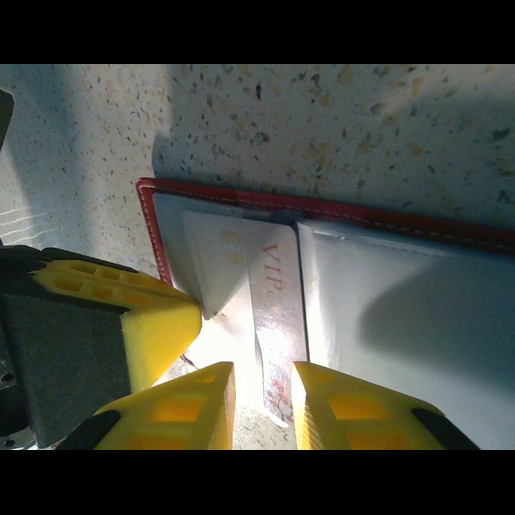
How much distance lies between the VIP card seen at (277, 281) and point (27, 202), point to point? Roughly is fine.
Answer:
They're about 30 cm apart.
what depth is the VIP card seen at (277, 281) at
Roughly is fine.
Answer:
It's roughly 10 cm from the lens.
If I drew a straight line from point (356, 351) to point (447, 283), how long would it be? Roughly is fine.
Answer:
roughly 3 cm
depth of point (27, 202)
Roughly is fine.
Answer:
Depth: 29 cm.
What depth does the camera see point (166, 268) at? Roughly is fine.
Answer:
About 15 cm.
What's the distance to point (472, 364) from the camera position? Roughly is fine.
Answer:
Around 8 cm.
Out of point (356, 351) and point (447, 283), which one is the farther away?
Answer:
That would be point (356, 351).
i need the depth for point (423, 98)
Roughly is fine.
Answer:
It's 6 cm away.
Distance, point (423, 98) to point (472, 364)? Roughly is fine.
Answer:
They're about 6 cm apart.
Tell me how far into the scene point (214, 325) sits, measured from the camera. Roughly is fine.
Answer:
14 cm from the camera.
